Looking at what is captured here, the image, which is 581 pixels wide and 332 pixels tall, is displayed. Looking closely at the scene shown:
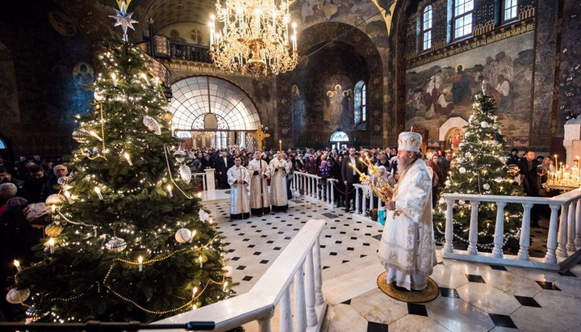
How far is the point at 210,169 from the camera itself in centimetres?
1078

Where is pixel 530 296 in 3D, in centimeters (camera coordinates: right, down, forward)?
(276, 151, 287)

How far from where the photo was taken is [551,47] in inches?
408

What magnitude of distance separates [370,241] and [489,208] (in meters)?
2.27

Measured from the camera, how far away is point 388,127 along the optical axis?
676 inches

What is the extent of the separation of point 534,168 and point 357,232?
4.86 meters

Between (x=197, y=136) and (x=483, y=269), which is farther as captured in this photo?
(x=197, y=136)

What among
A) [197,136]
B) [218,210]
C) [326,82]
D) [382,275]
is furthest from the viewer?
[197,136]

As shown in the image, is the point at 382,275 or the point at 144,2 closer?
the point at 382,275

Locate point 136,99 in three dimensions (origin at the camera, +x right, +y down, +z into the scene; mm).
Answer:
(-1351, -581, 2188)

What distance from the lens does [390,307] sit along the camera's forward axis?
2.74 meters

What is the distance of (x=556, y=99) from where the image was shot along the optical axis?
1015 cm

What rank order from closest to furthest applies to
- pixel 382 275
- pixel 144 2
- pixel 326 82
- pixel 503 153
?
pixel 382 275, pixel 503 153, pixel 144 2, pixel 326 82

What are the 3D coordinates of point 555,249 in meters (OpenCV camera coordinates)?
(3.60, 1.13, 3.38)

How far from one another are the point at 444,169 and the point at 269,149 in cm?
1339

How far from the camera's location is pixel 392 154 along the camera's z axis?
43.2 feet

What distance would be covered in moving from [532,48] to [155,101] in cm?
1580

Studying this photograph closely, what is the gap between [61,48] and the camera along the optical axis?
12703 millimetres

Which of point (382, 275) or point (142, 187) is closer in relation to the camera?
point (142, 187)

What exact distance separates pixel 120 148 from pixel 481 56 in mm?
16844

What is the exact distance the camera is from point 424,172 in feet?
9.19

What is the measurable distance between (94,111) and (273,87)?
687 inches

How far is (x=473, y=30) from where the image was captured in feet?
43.9
